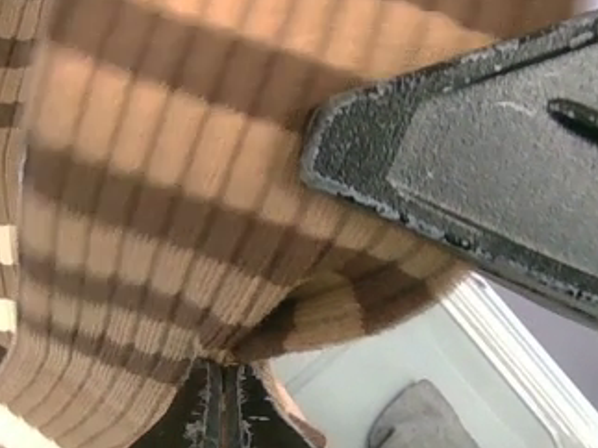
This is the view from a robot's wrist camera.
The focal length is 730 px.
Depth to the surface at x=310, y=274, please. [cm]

11.9

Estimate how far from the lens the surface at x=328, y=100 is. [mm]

108

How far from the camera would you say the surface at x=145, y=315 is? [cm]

13.1

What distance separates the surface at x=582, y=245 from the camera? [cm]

10.3

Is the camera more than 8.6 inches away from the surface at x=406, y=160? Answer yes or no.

no

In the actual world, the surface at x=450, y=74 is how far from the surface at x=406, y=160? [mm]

13

